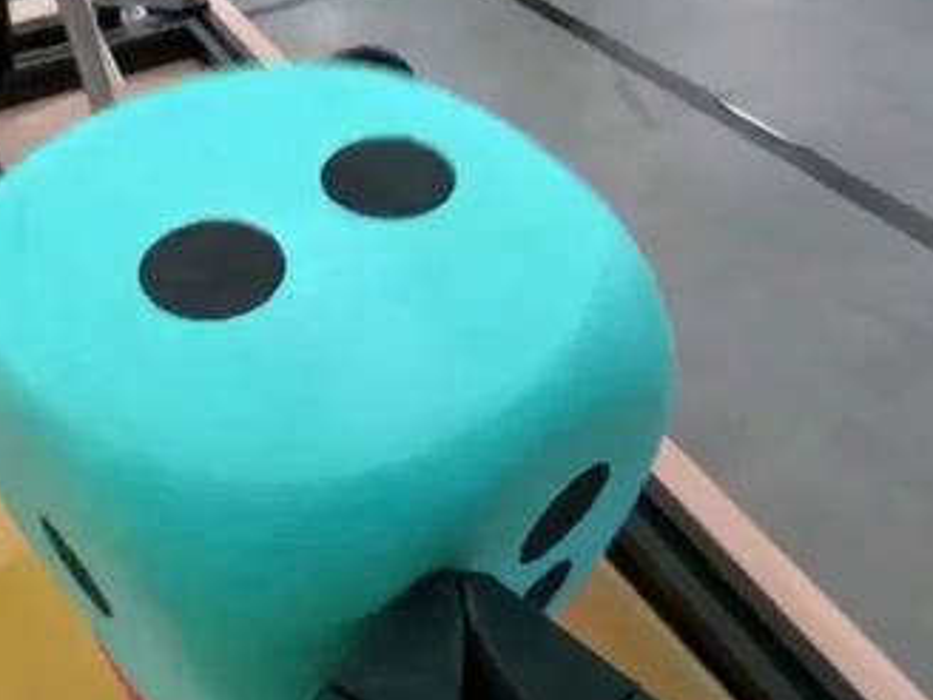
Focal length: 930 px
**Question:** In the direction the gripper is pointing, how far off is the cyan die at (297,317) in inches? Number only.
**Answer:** 0.6

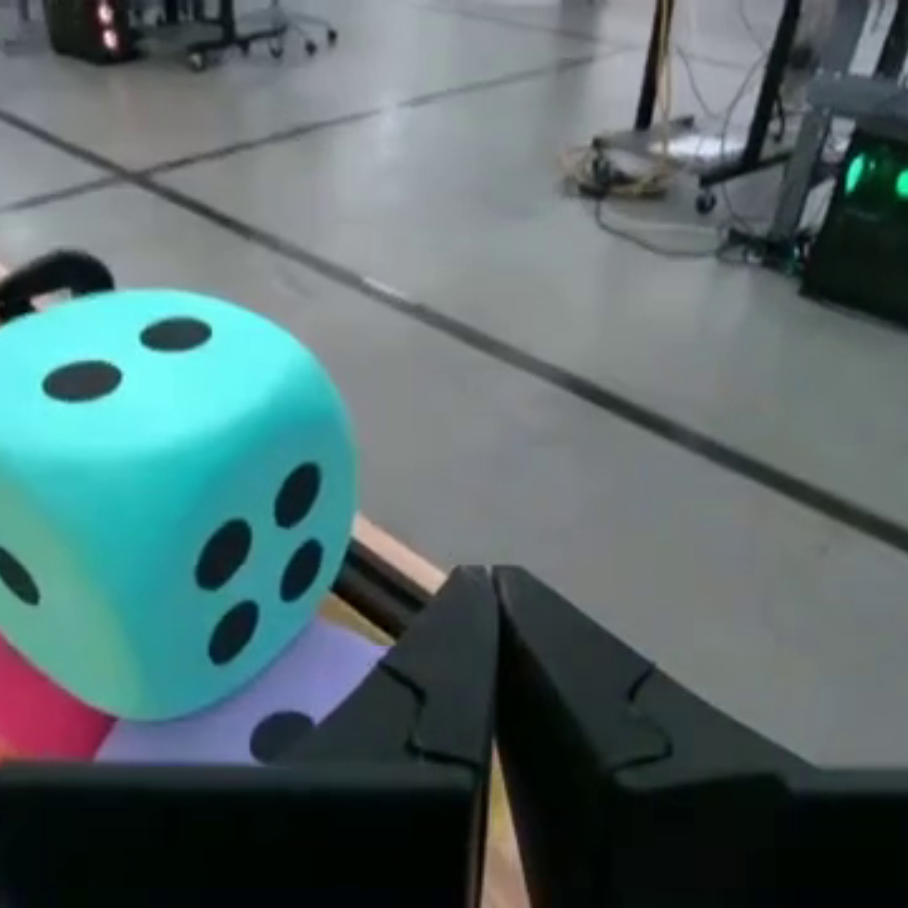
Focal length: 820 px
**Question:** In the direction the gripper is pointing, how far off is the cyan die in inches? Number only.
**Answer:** 2.4

